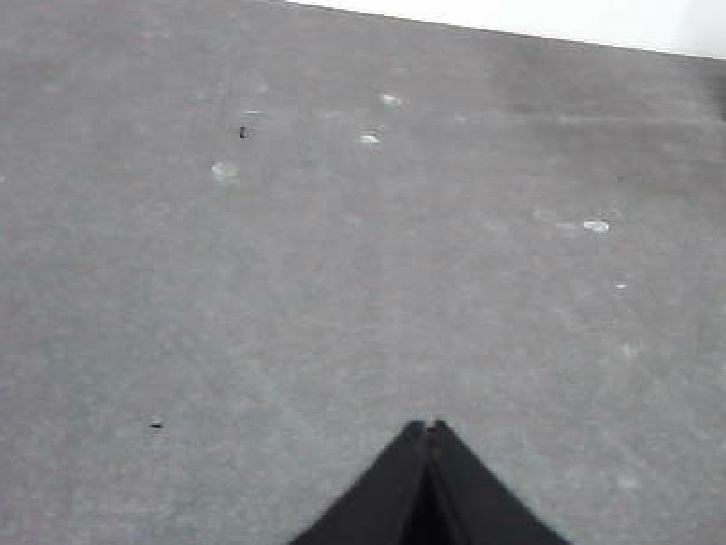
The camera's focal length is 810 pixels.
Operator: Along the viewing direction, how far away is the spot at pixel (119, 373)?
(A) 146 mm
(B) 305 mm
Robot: (B)
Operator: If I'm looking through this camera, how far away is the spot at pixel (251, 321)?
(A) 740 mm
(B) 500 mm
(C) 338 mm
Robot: (C)
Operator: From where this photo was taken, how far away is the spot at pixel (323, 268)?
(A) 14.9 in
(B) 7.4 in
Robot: (A)
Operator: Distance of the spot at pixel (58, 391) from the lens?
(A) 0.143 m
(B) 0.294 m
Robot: (B)
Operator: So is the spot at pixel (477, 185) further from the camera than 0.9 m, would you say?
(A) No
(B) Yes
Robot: (A)
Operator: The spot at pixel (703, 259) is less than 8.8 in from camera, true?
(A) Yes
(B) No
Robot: (B)
